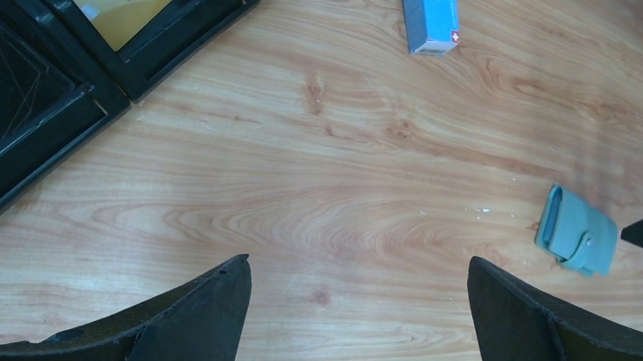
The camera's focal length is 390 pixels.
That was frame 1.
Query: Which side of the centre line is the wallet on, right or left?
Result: Right.
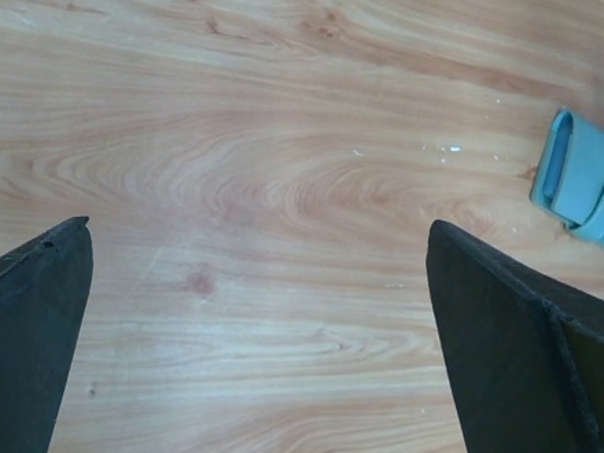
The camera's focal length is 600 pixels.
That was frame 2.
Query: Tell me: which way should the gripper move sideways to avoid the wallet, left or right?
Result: Left.
